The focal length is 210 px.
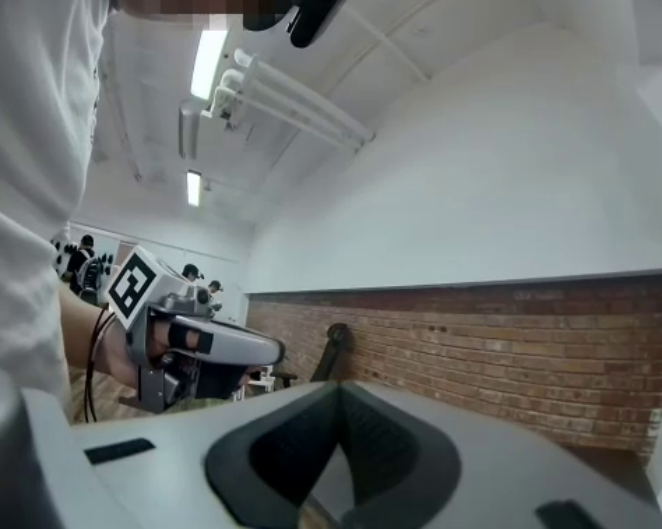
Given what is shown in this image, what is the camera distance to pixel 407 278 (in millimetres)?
1129

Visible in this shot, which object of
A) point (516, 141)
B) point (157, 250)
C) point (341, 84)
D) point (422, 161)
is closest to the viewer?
point (516, 141)

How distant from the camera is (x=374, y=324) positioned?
142.3 cm

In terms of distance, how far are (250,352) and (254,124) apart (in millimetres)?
2695

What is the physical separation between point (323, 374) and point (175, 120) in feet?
10.647

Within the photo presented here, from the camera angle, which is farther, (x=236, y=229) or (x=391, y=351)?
(x=236, y=229)

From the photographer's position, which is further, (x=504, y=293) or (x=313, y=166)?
(x=313, y=166)

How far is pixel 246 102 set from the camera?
1.495m

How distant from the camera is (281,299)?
3.023m

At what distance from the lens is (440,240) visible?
1.005 metres

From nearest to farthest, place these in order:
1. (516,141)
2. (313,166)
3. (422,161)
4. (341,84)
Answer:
(516,141) → (422,161) → (341,84) → (313,166)

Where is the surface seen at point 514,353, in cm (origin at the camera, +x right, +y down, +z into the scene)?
(78.9, 37.2, 67.9)

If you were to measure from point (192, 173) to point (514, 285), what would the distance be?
381.8 centimetres

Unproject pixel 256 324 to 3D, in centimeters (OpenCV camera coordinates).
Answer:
(-145.9, 115.2, 388.2)

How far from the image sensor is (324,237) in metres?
2.043

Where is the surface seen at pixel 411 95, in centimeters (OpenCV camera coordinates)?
(64.2, -140.2, 143.2)

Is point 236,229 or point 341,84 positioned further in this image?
point 236,229

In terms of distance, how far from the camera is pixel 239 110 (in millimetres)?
1753

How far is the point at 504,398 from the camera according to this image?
0.644m

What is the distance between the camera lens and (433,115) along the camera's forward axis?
3.926ft

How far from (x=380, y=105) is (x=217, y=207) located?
3.806 meters

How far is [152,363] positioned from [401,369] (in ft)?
4.136

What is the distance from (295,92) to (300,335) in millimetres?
2340
